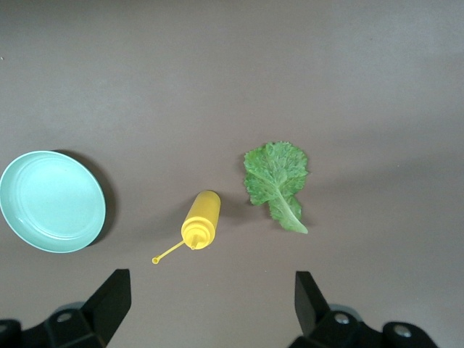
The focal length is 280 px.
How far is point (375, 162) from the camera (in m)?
0.496
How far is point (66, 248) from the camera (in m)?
0.536
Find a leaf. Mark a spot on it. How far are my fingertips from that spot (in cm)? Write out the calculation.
Where the fingertips would meet: pixel (215, 277), depth ≈ 16.4 cm
Leaf: pixel (278, 177), depth ≈ 48.9 cm
Ahead = object depth - fingertip depth = 48.9 - 16.4 = 32.5 cm
Right of the fingertips ≈ 8.8 cm
Down from the fingertips ≈ -5.5 cm
Total distance = sqrt(ahead^2 + right^2 + down^2) = sqrt(32.5^2 + 8.8^2 + (-5.5)^2) = 34.1 cm
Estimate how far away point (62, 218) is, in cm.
53.7
